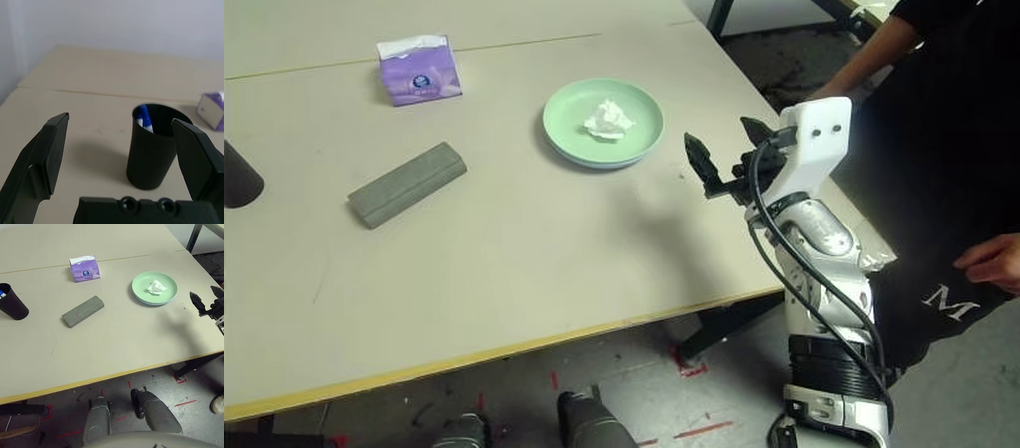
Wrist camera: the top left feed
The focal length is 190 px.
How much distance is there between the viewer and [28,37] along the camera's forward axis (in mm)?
1013

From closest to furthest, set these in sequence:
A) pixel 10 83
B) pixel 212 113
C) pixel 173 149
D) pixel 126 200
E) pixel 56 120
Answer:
pixel 126 200 → pixel 56 120 → pixel 173 149 → pixel 212 113 → pixel 10 83

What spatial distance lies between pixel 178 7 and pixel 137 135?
40.91 inches

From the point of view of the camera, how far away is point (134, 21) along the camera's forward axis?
103.0 centimetres

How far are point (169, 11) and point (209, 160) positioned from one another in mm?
1139

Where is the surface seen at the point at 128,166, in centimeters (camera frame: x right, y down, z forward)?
(2.7, 8.7, 29.4)

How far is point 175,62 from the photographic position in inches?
38.26

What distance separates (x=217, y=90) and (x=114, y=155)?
1.803ft

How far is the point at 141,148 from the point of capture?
0.807 feet

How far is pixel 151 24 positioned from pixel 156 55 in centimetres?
17.7

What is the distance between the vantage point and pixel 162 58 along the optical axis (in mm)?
1017

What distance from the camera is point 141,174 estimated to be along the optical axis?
0.277 metres

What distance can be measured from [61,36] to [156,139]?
0.982 m

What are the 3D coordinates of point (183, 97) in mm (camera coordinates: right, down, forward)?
(235, -49, 617)

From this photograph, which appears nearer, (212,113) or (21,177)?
(21,177)

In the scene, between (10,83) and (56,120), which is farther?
(10,83)

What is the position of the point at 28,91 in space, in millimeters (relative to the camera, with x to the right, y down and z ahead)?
(-246, -61, 531)

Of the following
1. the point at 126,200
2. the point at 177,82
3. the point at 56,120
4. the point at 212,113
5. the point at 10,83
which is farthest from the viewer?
the point at 10,83

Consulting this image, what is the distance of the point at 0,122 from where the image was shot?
0.398 m

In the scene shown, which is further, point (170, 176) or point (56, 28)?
point (56, 28)

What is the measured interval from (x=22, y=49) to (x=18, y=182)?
3.784 ft

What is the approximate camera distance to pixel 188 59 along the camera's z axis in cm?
104.7

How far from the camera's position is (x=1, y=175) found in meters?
0.290
